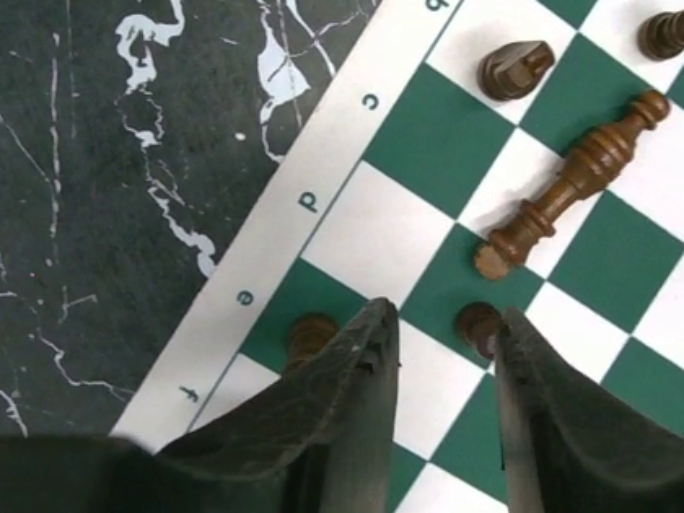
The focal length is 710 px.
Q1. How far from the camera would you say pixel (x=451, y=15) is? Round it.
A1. 22 cm.

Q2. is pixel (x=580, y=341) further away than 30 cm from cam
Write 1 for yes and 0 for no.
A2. 0

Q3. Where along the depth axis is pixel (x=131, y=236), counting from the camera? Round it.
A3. 23 cm.

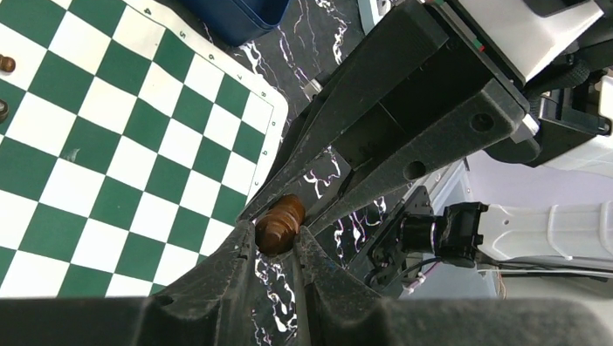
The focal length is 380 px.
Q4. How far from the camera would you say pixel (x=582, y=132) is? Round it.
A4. 25 cm.

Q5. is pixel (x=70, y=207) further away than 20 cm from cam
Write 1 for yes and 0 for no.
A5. 1

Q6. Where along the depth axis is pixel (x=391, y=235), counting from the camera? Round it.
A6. 61 cm.

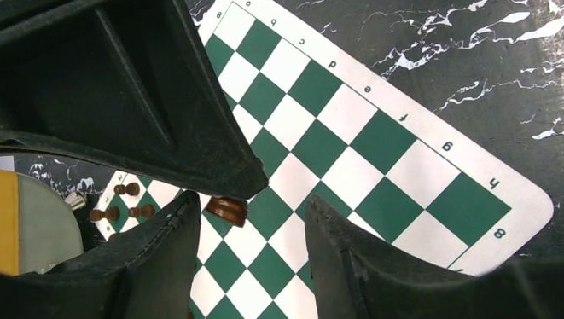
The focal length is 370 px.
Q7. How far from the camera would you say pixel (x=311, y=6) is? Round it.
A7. 32 cm.

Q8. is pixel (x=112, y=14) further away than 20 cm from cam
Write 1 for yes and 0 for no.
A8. 0

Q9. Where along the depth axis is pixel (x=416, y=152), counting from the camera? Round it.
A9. 28 cm.

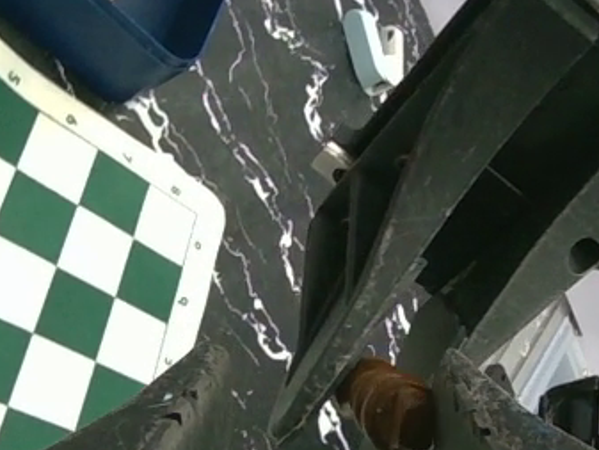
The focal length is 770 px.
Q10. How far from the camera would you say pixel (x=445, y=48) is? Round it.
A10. 20 cm.

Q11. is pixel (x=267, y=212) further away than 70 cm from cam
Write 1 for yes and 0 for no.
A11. 0

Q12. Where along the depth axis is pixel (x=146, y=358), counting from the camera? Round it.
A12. 42 cm.

